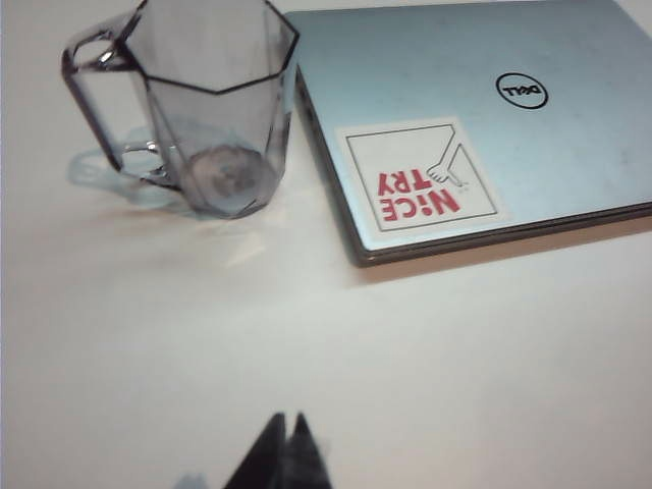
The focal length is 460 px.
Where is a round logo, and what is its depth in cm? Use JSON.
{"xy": [520, 89], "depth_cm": 35.2}
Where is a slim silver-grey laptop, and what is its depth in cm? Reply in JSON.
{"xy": [474, 124], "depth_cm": 32.4}
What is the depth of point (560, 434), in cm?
23.6
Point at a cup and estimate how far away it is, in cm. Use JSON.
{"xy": [207, 61], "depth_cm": 25.5}
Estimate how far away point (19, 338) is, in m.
0.231
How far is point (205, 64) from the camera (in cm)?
25.6
